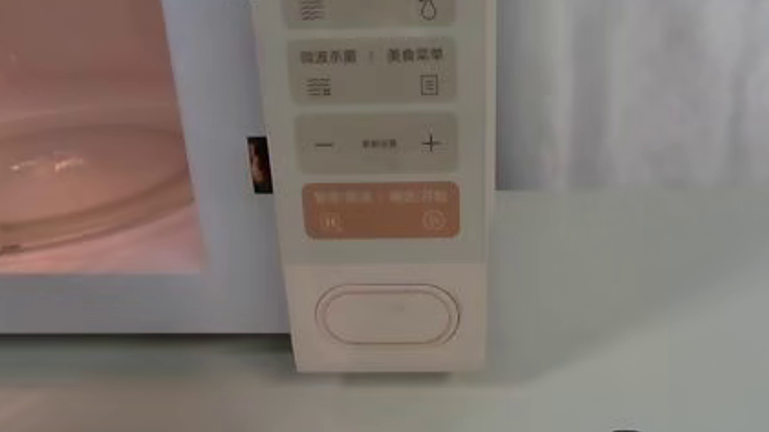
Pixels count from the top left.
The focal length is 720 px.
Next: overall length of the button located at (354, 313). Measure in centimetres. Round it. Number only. 6
